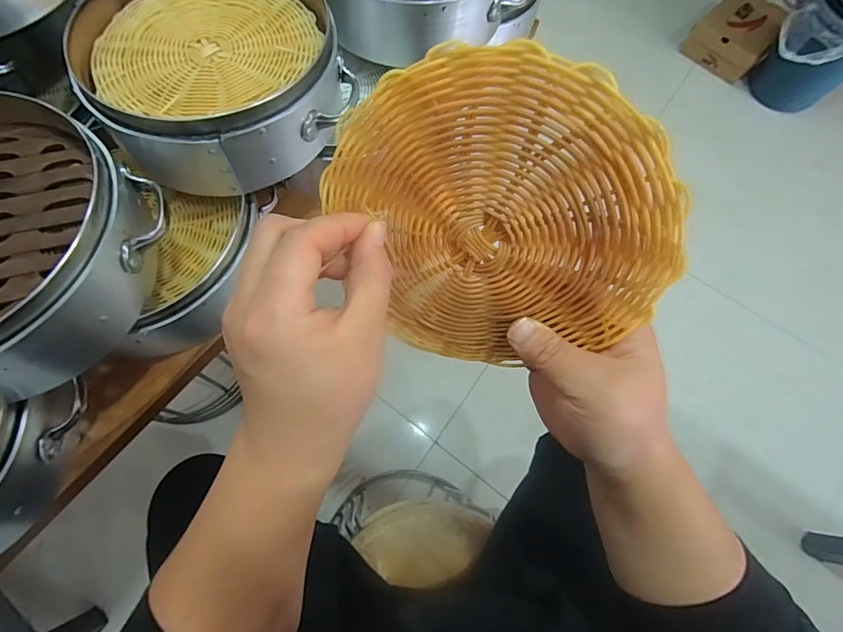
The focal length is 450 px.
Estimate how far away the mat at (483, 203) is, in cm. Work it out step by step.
Edges: (320, 203), (688, 203)
Physical span ≈ 18.0 cm
Span in pixels = 688 − 320 = 368 px
Distance = focal length × physical span / span in pixels = 450 × 18.0 / 368 = 22.0 cm
